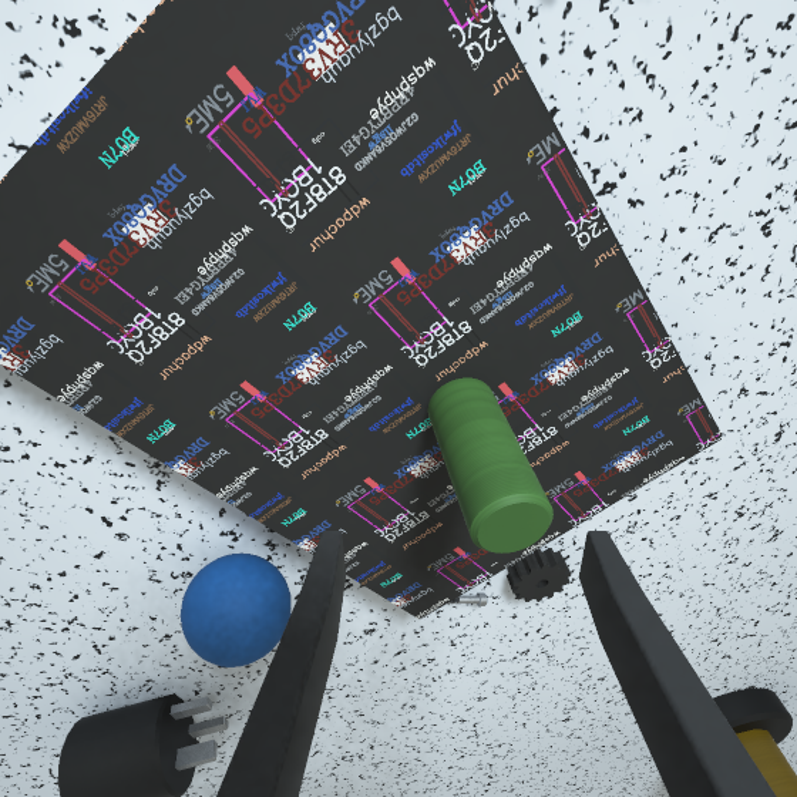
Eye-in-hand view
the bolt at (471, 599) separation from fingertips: 170 millimeters
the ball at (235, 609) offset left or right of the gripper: 73 millimeters left
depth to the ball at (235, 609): 204 millimeters
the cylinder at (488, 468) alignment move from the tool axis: 8 millimeters right, 5 millimeters up
